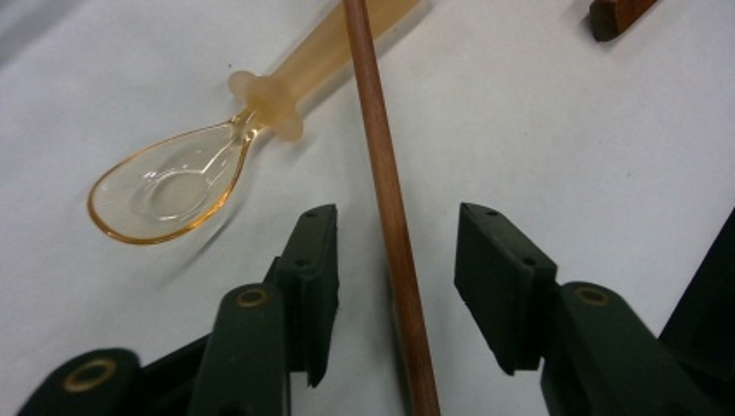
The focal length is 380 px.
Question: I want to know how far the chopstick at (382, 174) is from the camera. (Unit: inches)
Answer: 3.7 in

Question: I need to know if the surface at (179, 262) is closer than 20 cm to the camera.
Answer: Yes

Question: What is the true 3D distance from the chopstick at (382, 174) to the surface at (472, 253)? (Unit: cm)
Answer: 2.9 cm

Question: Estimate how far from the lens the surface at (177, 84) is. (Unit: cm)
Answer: 11.7 cm

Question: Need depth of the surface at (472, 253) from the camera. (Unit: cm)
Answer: 8.9 cm

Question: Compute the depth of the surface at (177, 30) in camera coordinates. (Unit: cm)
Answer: 11.9 cm

